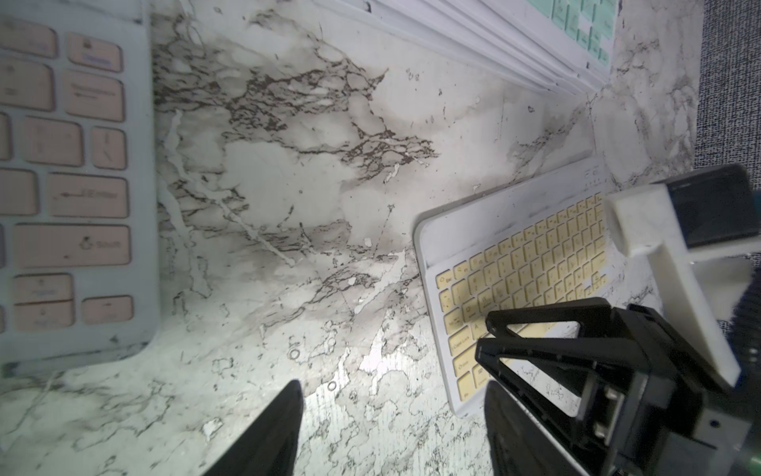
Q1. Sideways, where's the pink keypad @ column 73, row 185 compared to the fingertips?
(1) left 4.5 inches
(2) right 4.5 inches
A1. 1

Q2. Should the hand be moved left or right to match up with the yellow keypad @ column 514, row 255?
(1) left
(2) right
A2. 2

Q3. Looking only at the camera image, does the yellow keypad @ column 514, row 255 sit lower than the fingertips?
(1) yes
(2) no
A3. 2

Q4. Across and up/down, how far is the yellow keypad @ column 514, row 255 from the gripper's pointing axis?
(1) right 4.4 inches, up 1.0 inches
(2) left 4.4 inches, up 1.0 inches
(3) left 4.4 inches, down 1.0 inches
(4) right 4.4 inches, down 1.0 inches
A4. 4

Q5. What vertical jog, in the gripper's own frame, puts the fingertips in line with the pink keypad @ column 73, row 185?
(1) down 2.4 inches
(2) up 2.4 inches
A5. 2

